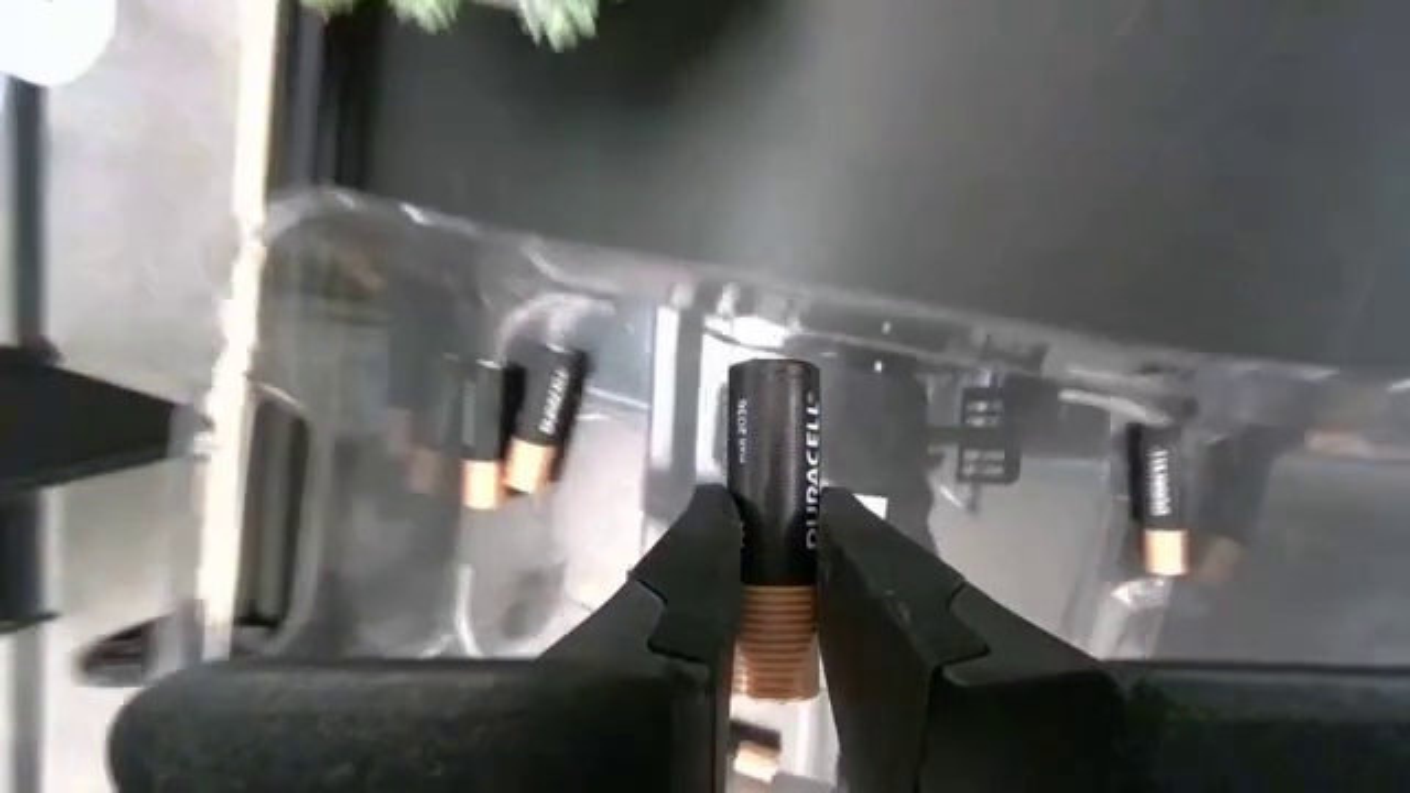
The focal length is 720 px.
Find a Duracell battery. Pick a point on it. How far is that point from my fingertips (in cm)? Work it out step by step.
Where the fingertips would meet: pixel (777, 527), depth: about 11.0 cm
Duracell battery: pixel (776, 406), depth: about 10.6 cm
Ahead = object depth - fingertip depth = 10.6 - 11.0 = -0.4 cm
Right of the fingertips: about 0.0 cm
Down from the fingertips: about -1.9 cm
Distance = sqrt(ahead^2 + right^2 + down^2) = sqrt((-0.4)^2 + 0.0^2 + (-1.9)^2) = 1.9 cm
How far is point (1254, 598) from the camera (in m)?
0.222
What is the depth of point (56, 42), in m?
1.263
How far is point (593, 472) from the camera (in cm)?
25.6
